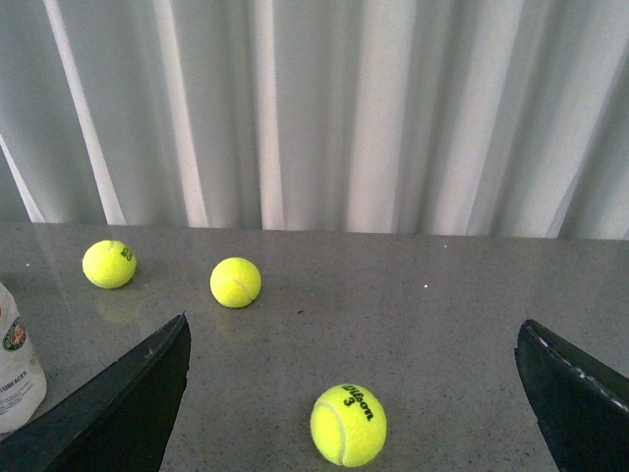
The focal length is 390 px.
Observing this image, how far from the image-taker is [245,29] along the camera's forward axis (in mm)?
571

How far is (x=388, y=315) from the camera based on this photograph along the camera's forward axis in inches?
20.71

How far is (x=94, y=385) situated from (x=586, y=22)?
736 mm

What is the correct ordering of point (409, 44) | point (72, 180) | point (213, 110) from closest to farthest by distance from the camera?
point (409, 44) → point (213, 110) → point (72, 180)

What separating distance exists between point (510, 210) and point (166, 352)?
0.760m

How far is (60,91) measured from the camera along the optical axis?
622mm

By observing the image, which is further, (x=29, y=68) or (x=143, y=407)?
(x=29, y=68)

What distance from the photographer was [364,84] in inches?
23.64

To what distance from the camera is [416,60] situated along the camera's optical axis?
0.586m

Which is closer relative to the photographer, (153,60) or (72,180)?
(153,60)

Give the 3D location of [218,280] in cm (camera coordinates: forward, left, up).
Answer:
(50.6, 12.4, -5.2)

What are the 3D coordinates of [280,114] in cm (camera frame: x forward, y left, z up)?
(61.1, 5.4, 19.7)

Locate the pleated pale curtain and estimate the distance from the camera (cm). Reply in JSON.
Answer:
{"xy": [324, 107], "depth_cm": 63.0}

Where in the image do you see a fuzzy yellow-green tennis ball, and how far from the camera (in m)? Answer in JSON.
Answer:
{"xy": [349, 424], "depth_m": 0.322}

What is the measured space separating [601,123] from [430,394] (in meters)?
0.548

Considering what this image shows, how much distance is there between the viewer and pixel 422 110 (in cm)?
63.4

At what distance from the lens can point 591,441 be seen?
0.075 meters

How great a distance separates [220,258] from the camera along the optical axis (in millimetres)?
637

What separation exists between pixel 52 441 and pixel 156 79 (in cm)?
65.1
